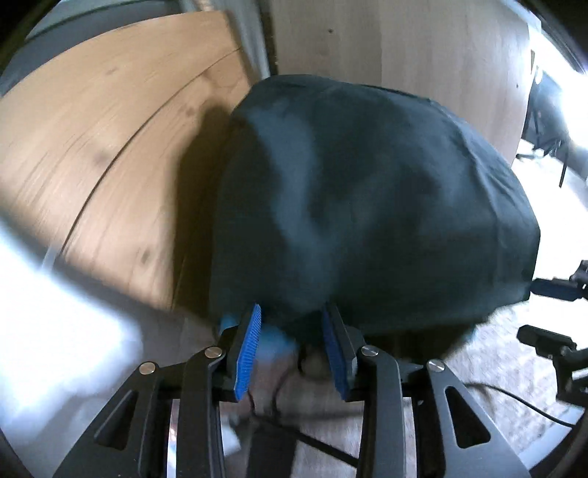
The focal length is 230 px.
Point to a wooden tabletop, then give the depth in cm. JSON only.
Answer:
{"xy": [110, 147], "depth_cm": 10.7}

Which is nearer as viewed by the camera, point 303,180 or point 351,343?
point 351,343

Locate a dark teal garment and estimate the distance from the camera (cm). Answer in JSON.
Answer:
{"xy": [368, 199], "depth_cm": 11.9}

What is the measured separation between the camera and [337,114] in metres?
0.14

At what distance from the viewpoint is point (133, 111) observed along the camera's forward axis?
120 millimetres

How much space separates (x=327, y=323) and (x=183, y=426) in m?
0.07

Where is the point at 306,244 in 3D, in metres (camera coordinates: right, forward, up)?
(0.008, 0.115, 0.002)

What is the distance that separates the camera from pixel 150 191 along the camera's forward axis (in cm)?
14.5

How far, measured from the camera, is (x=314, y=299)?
113 millimetres

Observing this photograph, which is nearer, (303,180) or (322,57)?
(303,180)

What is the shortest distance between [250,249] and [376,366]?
83 millimetres

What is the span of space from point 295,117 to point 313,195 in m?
0.07

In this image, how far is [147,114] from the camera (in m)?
0.13

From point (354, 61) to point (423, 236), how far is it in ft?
1.09

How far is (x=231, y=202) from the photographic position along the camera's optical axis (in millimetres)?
128

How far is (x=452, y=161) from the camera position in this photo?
0.12 metres

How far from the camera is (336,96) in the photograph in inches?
5.73

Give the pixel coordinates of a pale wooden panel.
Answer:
(441,55)

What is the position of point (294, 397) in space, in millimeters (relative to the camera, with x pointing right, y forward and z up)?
(2, 173, -135)

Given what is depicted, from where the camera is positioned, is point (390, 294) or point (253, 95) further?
point (253, 95)
